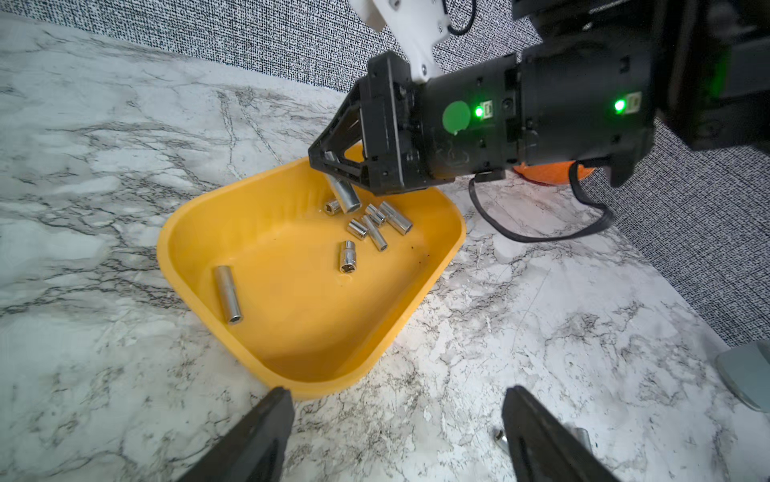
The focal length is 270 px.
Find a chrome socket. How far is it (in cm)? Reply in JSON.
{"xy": [397, 219], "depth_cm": 31.0}
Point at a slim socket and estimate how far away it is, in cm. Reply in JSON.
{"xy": [381, 243], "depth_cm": 28.6}
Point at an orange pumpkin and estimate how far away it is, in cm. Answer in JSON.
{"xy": [546, 176], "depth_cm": 51.5}
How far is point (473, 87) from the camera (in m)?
0.143
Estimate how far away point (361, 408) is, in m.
0.198
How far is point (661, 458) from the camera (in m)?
0.268
